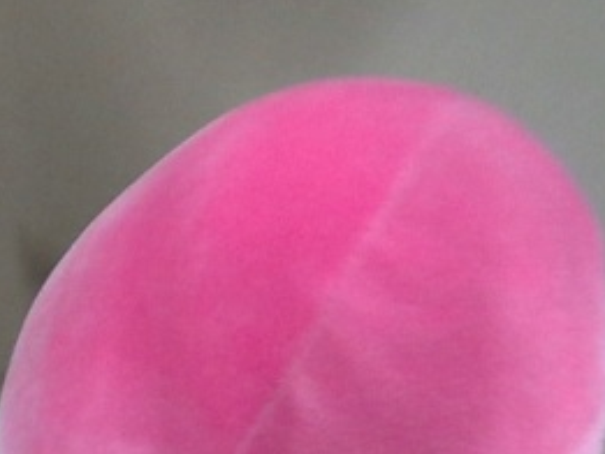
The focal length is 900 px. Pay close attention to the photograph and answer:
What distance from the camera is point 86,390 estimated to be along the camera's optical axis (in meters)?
0.164

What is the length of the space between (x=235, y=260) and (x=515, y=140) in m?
0.078

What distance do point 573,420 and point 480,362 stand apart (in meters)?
0.023

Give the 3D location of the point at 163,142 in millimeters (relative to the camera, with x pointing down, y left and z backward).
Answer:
(-47, 80, -524)

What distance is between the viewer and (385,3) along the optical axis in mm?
475

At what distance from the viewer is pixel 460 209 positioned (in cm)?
19.0

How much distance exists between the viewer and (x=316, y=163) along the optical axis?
0.192 meters

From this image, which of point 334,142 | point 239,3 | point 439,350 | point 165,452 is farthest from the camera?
point 239,3

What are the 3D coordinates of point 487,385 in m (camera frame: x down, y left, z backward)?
(0.031, -0.036, -0.176)

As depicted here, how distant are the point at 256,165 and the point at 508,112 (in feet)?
1.069

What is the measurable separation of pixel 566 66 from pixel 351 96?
0.297 meters

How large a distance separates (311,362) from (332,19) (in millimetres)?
340

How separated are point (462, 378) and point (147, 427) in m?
0.062

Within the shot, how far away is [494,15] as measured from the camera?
471mm

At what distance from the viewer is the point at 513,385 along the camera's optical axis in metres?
0.176

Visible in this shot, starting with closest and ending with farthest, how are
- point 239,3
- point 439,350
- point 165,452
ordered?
point 165,452
point 439,350
point 239,3

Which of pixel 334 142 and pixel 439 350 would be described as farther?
pixel 334 142

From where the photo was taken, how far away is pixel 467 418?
173mm

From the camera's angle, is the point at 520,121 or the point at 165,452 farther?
the point at 520,121

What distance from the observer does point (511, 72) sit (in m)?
0.482

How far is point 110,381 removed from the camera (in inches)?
6.43

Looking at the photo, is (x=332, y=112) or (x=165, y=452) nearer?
(x=165, y=452)

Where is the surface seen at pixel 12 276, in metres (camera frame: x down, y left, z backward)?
(0.033, 0.188, -0.576)
